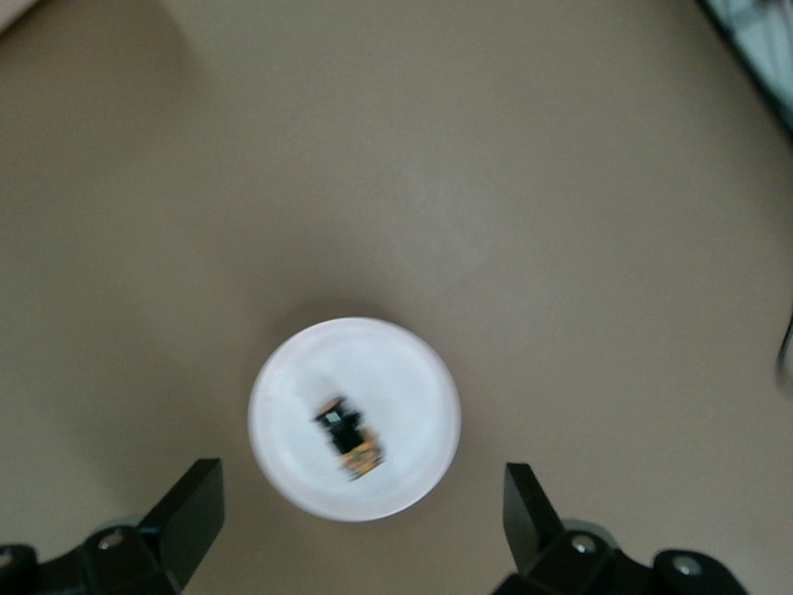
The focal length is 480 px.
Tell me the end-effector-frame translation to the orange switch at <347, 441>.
Measured from the fingertips in gripper coordinates, the orange switch at <347, 441> lies 3.2 centimetres to the left, 9.1 centimetres down and 24.0 centimetres forward.
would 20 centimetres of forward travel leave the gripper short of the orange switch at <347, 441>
Yes
